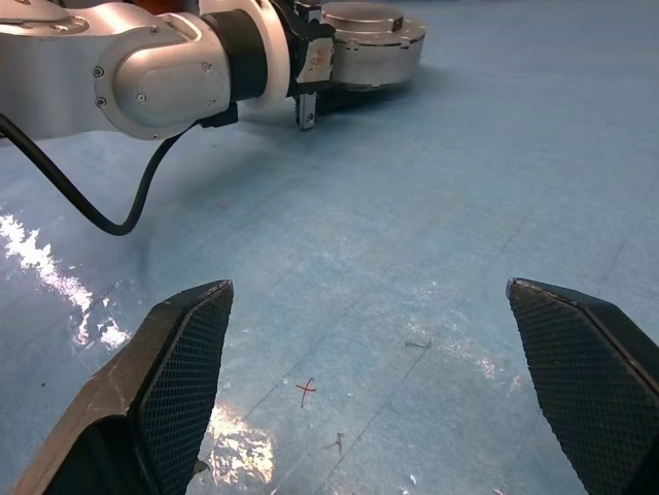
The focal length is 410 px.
**Question:** Checking: how far is the surface at (351, 111) from my camera right now?
**Answer:** 31.4 cm.

**Question:** does the surface at (580, 389) exceed 4.5 cm in distance from the camera
True or false?
**Answer:** True.

**Question:** What depth does the camera see the surface at (108, 39) at?
**Answer:** 18.4 cm.

**Question:** Tell me how far into the scene the surface at (516, 164) sits, measured from the camera.
**Answer:** 23.8 cm.

**Question:** Does the camera see the surface at (411, 338) at a greater distance than the surface at (462, 230)? True or false?
**Answer:** False.

**Question:** what is distance of the surface at (361, 230) to the camera
**Answer:** 21.5 cm.

**Question:** Let me check the distance from the surface at (516, 164) to the surface at (351, 111).
**Answer:** 13.1 cm.

